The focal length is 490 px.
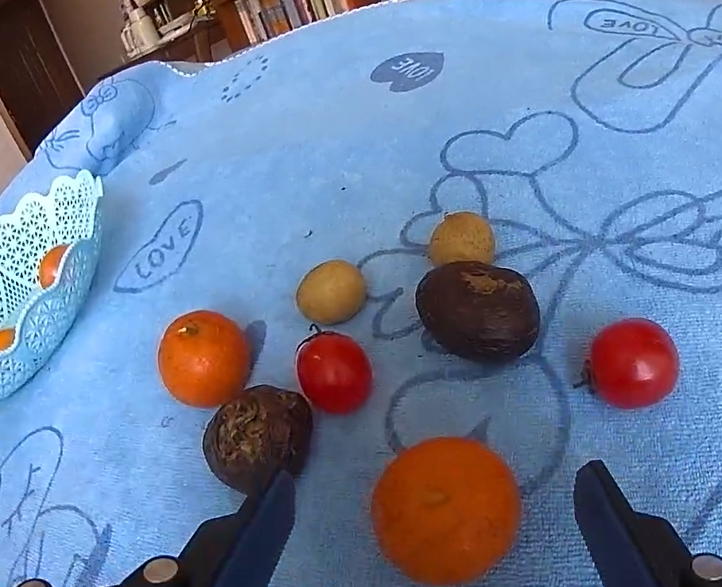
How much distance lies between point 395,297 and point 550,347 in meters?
0.07

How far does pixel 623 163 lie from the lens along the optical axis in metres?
0.21

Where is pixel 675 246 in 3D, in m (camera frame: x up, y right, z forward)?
(0.022, 0.125, 0.167)

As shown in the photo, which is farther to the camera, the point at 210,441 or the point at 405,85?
the point at 405,85

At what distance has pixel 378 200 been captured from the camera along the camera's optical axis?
0.25m

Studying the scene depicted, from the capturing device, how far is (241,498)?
0.16 m

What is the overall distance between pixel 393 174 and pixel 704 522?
221mm

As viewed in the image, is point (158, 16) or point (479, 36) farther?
point (158, 16)

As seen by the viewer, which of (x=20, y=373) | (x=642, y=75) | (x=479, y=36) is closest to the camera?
(x=20, y=373)

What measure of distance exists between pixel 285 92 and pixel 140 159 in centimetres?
15.7

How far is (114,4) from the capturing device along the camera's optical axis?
286.8cm

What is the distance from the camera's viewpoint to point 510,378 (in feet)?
0.51

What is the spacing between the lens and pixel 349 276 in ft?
0.63

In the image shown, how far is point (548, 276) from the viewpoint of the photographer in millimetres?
178

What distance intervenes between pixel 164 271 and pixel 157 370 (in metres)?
0.08

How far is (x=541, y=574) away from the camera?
0.11 m

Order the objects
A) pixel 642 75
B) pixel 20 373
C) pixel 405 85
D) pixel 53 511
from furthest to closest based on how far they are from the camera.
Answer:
pixel 405 85 → pixel 642 75 → pixel 20 373 → pixel 53 511

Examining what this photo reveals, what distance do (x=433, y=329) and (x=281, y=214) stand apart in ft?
0.48

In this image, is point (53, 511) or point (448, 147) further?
point (448, 147)

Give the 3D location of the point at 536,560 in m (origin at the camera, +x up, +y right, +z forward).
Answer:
(-0.072, 0.046, 0.111)

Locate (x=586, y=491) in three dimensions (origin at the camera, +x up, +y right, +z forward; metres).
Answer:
(-0.043, 0.049, 0.093)

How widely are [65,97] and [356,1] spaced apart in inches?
189.26

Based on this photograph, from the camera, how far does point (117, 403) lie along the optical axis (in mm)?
216
